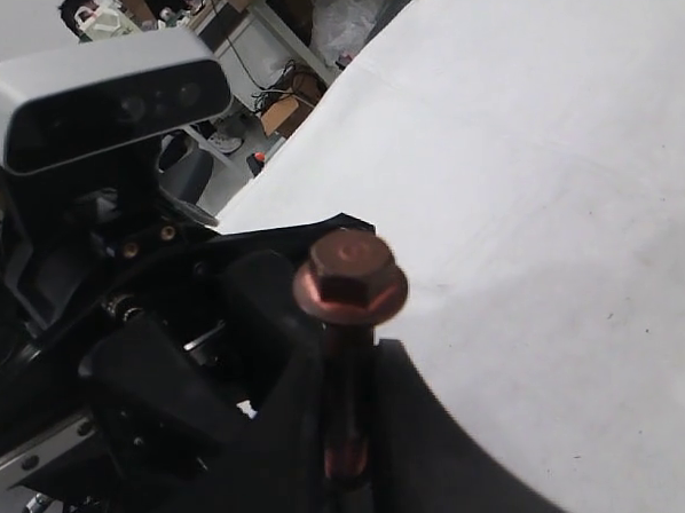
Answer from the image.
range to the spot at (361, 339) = 101mm
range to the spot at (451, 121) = 411mm
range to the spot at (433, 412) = 89mm
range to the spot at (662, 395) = 204mm
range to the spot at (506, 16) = 444mm
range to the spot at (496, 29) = 445mm
